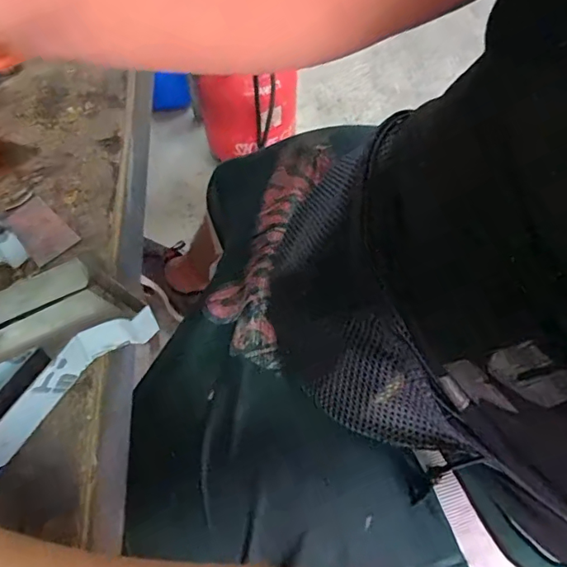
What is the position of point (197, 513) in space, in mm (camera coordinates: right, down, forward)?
(-56, 148, 324)

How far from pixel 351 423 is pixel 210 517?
10.8cm

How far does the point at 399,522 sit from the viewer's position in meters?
0.322

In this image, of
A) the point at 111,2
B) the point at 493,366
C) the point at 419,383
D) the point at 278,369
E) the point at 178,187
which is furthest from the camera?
the point at 178,187

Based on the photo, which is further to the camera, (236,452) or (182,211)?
(182,211)

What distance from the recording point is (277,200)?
0.501m

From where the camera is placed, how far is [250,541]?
31.5cm

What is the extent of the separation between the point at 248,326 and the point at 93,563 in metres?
0.261

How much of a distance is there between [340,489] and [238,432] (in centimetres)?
7.9

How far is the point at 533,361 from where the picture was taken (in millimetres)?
241

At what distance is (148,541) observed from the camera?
311mm

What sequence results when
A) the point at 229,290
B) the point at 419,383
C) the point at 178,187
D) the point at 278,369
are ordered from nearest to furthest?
the point at 419,383, the point at 278,369, the point at 229,290, the point at 178,187

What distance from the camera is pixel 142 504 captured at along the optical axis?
32.5 cm

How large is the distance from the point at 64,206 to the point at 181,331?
20.4 centimetres

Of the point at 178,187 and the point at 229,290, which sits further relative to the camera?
the point at 178,187

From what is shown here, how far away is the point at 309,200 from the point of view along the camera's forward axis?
41.5 cm

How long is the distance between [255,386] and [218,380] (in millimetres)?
40

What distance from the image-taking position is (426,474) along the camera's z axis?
1.043ft

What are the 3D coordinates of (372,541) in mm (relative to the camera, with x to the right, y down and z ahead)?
(54, 160, 322)

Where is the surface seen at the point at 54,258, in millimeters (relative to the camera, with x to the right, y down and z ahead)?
(-124, -13, 256)

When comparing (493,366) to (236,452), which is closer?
(493,366)

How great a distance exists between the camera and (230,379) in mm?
396

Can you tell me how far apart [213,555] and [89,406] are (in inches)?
6.01
